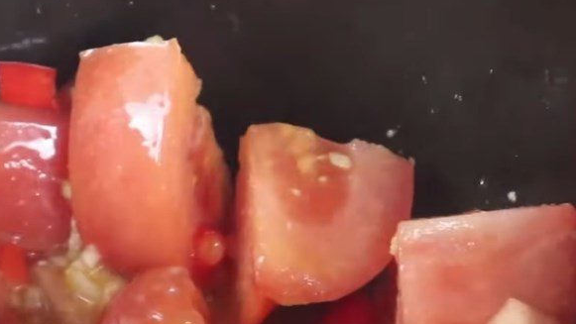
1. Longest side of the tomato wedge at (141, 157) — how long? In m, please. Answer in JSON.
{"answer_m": 0.041}
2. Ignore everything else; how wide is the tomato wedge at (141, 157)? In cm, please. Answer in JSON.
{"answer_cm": 2.8}
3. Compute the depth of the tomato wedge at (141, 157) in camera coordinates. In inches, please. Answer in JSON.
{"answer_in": 11.4}
